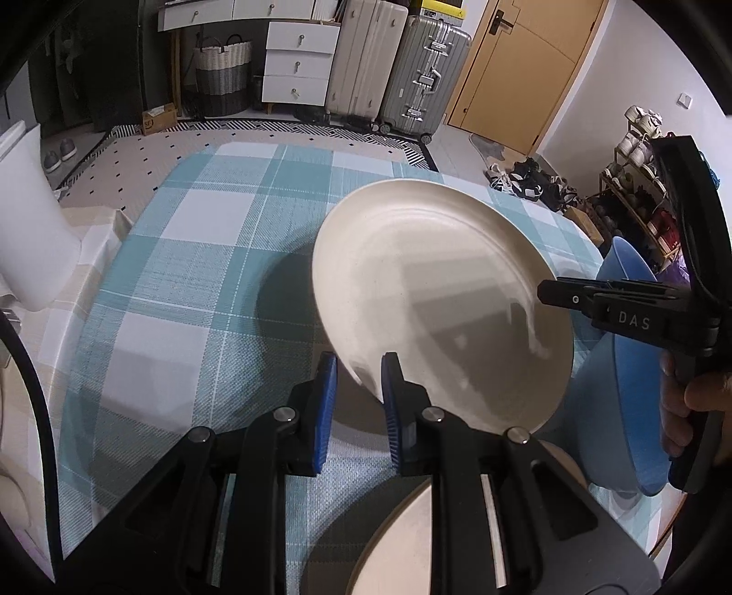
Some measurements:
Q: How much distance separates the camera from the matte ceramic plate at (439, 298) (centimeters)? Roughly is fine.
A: 19 centimeters
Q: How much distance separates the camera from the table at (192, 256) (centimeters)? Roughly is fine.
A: 22 centimeters
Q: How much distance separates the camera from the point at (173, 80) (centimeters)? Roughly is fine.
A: 115 centimeters
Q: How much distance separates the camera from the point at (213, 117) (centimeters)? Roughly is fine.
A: 141 centimeters
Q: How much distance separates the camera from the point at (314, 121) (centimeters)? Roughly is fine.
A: 154 centimeters
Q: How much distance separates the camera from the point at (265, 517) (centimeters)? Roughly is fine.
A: 4 centimeters
